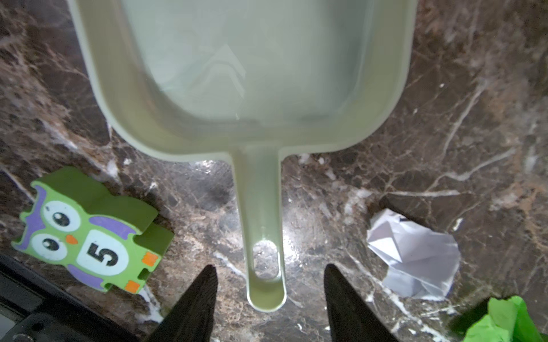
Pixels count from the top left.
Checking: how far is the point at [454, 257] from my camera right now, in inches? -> 4.4
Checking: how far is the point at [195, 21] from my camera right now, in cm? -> 8.6
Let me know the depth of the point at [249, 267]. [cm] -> 9.8
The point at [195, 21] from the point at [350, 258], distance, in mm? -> 160
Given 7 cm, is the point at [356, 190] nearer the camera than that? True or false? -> false
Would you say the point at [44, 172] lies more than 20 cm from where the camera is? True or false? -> false
